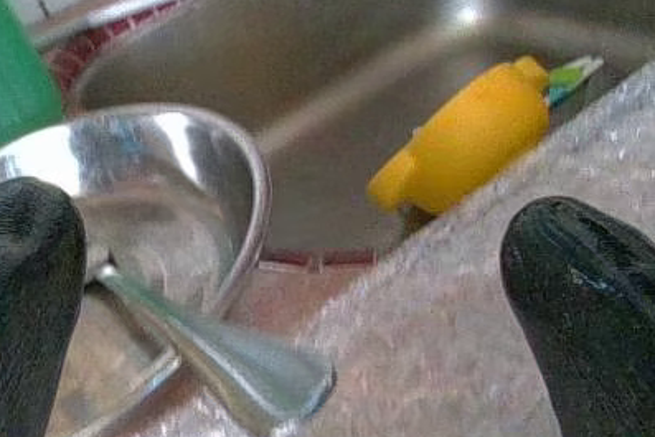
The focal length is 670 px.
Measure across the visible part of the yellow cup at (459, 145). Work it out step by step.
Physical size ≈ 13.5 cm
Opposite edges: (381, 205), (547, 80)
Size in pixels = √((547 - 381)² + (205 - 80)²) = 208 px
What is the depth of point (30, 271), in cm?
8.0
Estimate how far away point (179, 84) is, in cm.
48.3
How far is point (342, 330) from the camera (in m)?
0.170
